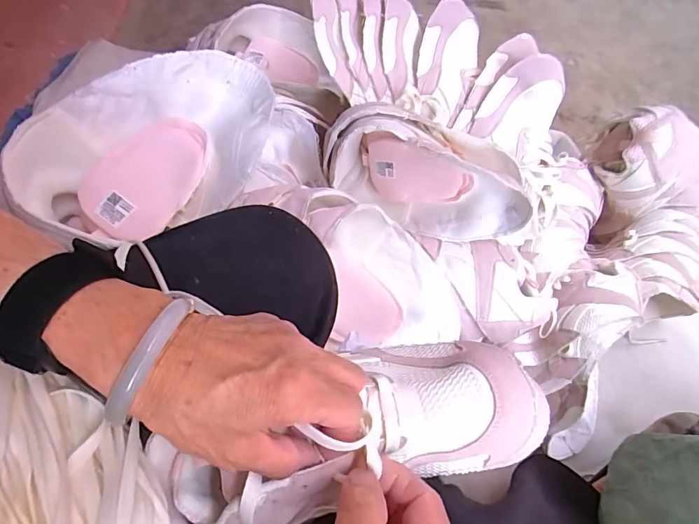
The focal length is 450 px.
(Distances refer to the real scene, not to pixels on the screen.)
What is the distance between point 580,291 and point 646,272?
14.4 centimetres

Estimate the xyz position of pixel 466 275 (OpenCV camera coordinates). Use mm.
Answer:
(133, 16, 510)

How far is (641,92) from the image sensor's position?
0.98m

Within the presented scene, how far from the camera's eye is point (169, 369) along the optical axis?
0.656 ft

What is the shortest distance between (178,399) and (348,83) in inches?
17.82

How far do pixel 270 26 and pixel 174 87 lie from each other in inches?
15.48

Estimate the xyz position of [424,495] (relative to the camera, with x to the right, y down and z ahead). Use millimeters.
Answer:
(37, 114, 217)

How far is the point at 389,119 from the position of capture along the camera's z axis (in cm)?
47.5

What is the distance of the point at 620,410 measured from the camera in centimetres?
67.1

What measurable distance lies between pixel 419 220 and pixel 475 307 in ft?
0.41

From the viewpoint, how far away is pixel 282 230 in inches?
12.54

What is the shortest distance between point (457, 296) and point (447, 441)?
0.899 feet

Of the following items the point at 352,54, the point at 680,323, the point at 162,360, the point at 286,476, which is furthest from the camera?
the point at 680,323

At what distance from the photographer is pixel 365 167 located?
1.860 ft

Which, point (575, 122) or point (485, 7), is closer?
point (575, 122)

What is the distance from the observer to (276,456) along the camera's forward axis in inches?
8.75

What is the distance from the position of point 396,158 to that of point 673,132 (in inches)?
16.40

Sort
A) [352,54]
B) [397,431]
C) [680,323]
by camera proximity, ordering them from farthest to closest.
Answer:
[680,323], [352,54], [397,431]

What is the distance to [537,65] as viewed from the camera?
1.759 feet

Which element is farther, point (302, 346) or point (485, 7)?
point (485, 7)

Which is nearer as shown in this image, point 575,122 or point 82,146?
point 82,146

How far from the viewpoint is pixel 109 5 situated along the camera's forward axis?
1134mm

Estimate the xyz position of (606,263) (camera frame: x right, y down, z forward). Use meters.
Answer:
(0.391, 0.002, 0.679)
